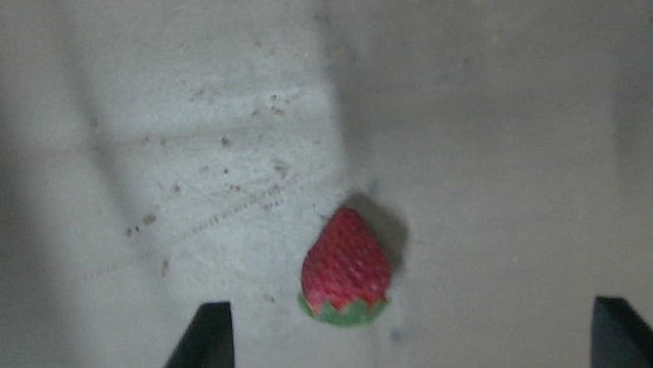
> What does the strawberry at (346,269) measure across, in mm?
Something like 29 mm.
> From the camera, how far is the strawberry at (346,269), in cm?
Close to 19.3 cm.
